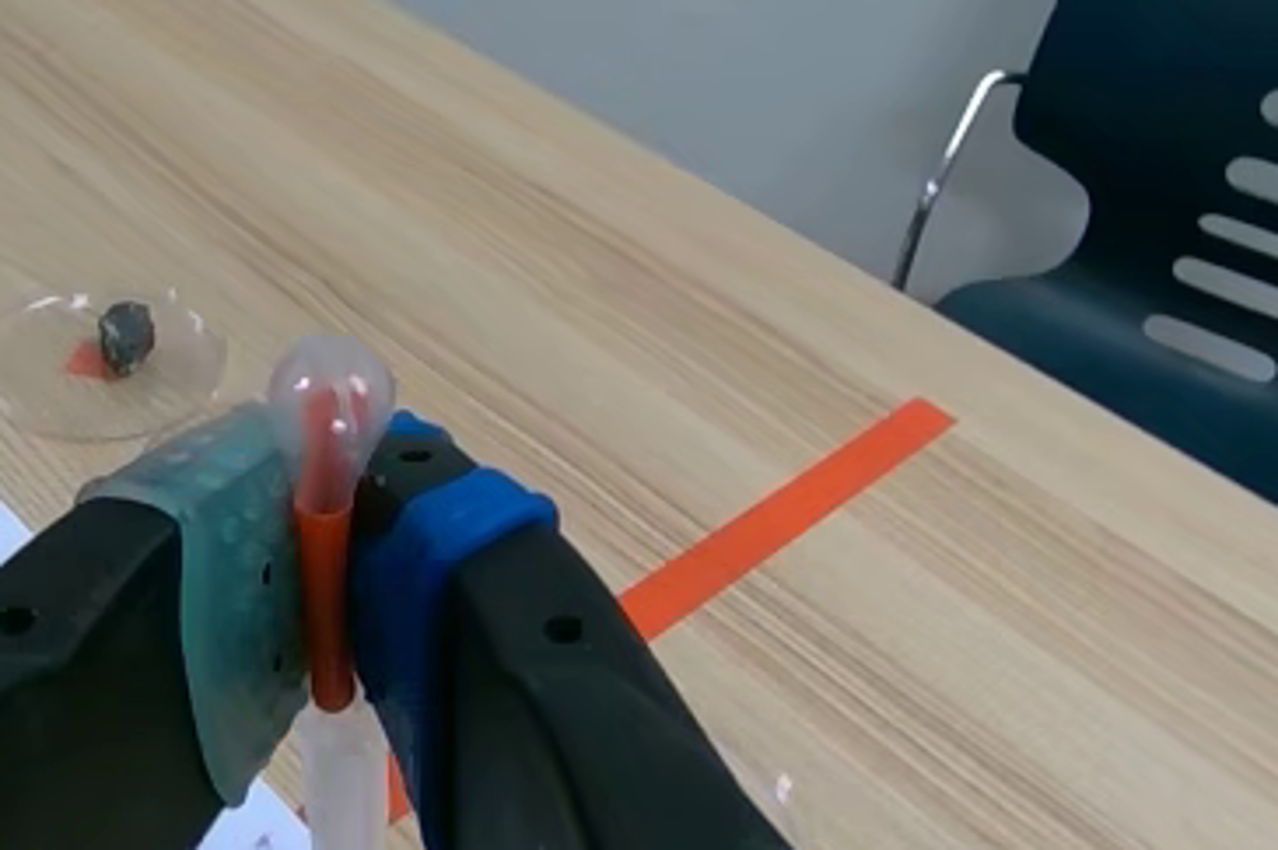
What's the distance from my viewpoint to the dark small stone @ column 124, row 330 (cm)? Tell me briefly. In camera coordinates, the dark small stone @ column 124, row 330 has a depth of 50.1cm.
